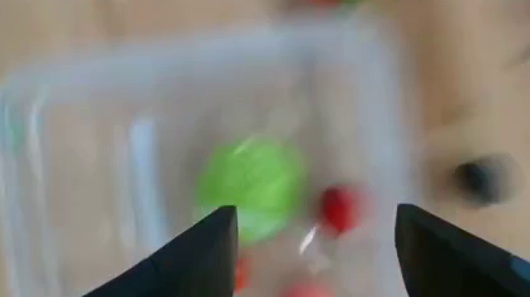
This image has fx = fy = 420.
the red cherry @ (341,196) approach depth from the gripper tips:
10.6 cm.
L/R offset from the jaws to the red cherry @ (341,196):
2.2 cm to the right.
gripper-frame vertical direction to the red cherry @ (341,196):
Down.
